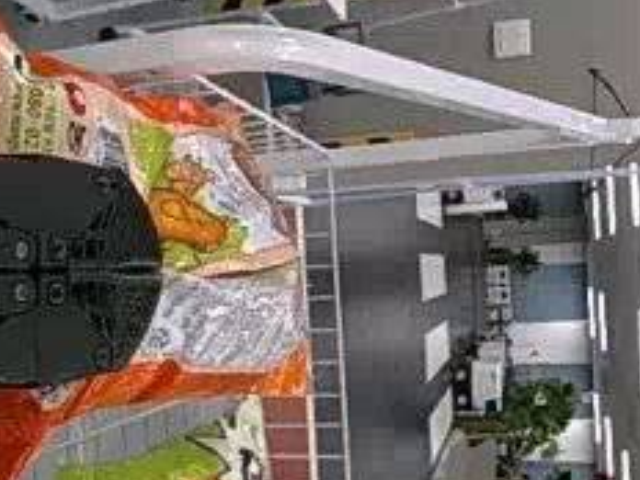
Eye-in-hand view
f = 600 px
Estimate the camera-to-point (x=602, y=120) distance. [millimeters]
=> About 422 mm.
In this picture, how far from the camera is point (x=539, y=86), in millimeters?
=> Approximately 1980 mm.
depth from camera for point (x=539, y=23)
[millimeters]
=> The camera is 1979 mm from point (x=539, y=23).
